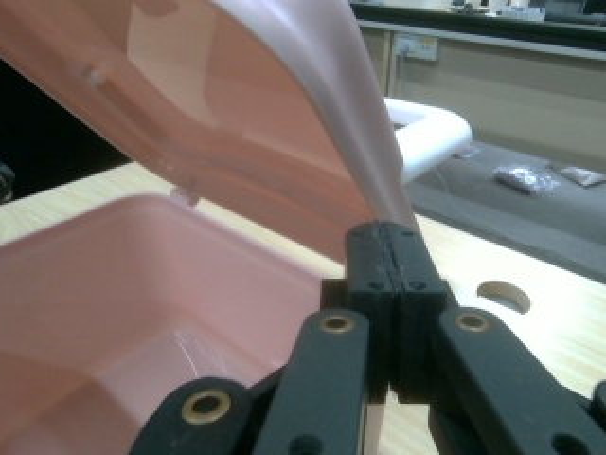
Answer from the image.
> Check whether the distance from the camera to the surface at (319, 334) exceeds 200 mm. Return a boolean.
False
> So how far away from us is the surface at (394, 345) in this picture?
78 mm.
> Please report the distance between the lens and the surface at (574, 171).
1950 mm.
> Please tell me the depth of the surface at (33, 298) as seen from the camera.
269 mm.
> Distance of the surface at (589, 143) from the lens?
1272 mm.
